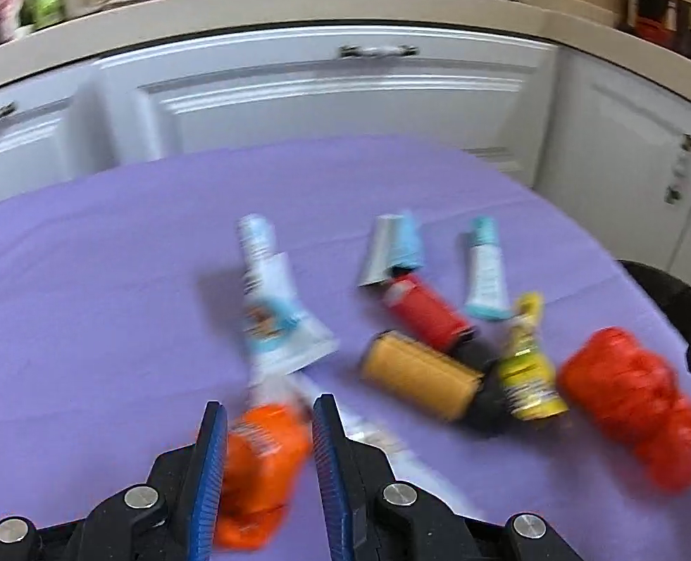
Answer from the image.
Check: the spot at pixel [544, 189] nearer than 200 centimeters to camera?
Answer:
yes
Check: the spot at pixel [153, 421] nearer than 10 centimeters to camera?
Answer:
no
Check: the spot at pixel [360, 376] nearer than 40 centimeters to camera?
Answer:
yes
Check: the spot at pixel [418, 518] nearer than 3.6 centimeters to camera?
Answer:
no
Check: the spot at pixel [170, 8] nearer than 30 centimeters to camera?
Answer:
no
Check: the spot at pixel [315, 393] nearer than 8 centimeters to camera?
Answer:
no
